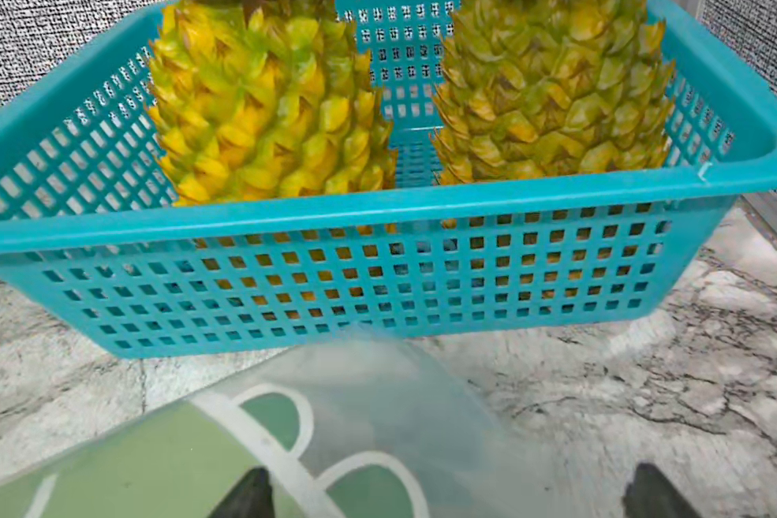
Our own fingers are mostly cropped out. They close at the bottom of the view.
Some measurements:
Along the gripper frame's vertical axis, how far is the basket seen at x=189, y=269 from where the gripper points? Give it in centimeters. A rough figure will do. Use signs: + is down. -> 3
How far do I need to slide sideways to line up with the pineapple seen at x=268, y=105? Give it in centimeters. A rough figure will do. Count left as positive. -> 8
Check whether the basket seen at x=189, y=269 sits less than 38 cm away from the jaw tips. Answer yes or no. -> Yes.
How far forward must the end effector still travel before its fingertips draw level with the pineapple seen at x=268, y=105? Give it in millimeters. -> 143
